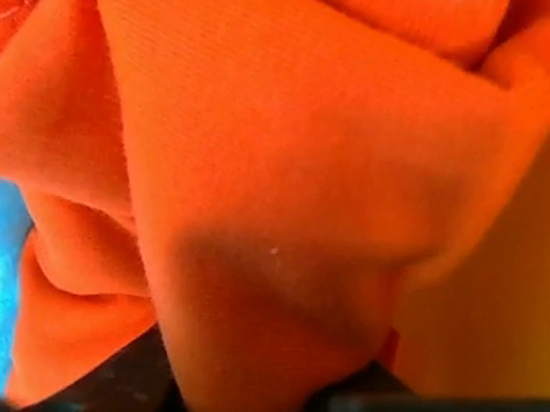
What's the distance to the spot at pixel (195, 92) from the camera position?
The spot at pixel (195, 92) sits 69 mm from the camera.
Range to the spot at pixel (265, 228)?
In camera coordinates, the spot at pixel (265, 228) has a depth of 73 mm.
Where along the depth axis is the spot at pixel (346, 237), counting from the camera?
The distance from the camera to the spot at pixel (346, 237) comes out to 75 mm.
Find the distance between the spot at pixel (193, 28) and the camera.
The range from the camera to the spot at pixel (193, 28) is 68 mm.
